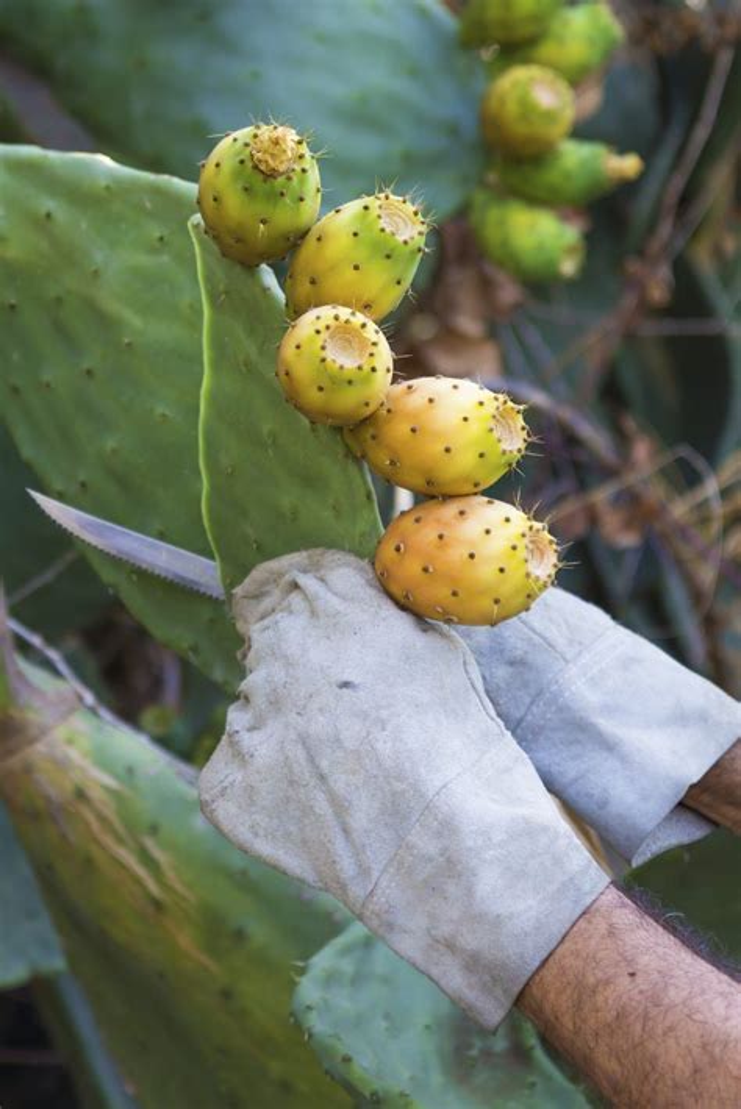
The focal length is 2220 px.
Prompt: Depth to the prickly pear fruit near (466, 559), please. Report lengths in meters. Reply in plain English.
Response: The estimated depth of the prickly pear fruit near (466, 559) from the camera is 0.867 meters.

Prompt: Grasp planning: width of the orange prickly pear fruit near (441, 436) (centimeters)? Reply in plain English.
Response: The real-world width of the orange prickly pear fruit near (441, 436) is close to 4.6 centimeters.

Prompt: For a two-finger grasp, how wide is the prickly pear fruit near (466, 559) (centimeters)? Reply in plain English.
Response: The prickly pear fruit near (466, 559) has a width of 4.9 centimeters.

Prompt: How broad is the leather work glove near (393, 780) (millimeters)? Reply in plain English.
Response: To fit around the leather work glove near (393, 780), the fingers should spread 105 millimeters.

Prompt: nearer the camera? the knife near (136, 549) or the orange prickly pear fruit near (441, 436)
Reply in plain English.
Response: The nearer to the camera, of the knife near (136, 549) and the orange prickly pear fruit near (441, 436), is the orange prickly pear fruit.

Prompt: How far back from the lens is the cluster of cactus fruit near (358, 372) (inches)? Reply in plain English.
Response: The range from the camera to the cluster of cactus fruit near (358, 372) is 34.0 inches.

